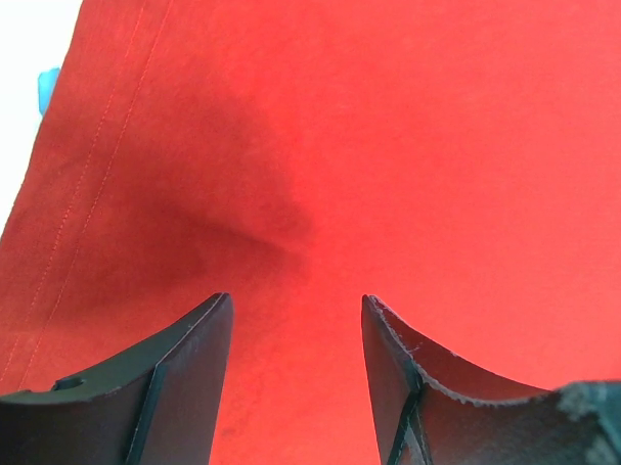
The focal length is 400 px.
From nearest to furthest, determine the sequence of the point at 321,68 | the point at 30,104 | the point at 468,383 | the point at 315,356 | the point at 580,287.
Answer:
the point at 468,383 → the point at 30,104 → the point at 321,68 → the point at 315,356 → the point at 580,287

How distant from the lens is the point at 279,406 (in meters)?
0.211

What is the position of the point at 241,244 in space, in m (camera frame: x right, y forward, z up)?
(-0.029, 0.169, -0.005)

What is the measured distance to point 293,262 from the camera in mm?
183

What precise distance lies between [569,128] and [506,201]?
5.9 centimetres

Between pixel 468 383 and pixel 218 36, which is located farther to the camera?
pixel 218 36

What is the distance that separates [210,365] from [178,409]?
26mm

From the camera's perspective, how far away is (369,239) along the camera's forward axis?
0.648 ft

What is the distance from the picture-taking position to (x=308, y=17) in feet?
0.489

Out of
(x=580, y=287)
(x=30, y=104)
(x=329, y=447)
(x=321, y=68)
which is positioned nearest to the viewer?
(x=30, y=104)

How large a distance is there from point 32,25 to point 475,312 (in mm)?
259

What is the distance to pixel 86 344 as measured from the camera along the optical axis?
0.511ft

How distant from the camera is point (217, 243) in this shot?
164 millimetres

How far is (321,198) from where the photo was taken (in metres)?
0.178

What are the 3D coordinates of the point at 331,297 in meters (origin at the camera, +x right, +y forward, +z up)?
(0.011, 0.200, -0.033)

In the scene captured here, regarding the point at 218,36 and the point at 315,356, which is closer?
the point at 218,36

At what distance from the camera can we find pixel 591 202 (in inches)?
10.59

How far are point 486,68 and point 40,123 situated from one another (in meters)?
0.188

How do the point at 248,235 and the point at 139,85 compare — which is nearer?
the point at 139,85

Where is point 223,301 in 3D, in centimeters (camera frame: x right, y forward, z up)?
(-2.9, 13.3, -2.3)

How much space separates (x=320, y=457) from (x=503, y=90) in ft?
0.764

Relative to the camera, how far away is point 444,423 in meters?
0.056

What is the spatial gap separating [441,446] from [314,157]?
129 mm
